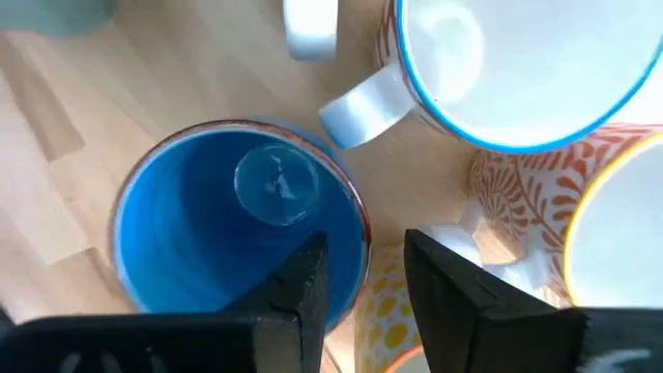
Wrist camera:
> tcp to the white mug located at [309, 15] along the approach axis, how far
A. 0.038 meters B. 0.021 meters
B. 0.021 meters
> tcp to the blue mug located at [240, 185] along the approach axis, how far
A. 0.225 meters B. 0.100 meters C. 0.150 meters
B. 0.100 meters
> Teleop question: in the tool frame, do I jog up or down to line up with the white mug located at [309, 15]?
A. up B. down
A. up
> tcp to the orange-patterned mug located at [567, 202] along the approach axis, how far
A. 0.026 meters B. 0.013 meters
B. 0.013 meters
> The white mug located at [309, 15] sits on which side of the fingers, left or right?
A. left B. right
A. left
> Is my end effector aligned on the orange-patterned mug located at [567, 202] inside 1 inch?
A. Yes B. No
B. No
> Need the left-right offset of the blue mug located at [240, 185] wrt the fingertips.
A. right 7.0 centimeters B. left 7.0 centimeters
B. left 7.0 centimeters
